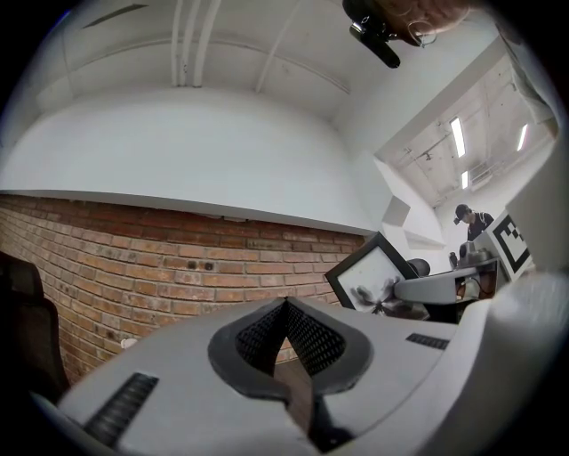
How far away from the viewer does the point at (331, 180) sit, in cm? 91.8
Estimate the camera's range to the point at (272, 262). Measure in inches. 25.6
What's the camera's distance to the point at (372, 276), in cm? 16.1
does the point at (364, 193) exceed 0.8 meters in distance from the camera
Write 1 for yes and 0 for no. 1
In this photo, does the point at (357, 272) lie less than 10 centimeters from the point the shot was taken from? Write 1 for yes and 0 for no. 0
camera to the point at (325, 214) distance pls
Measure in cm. 73.6
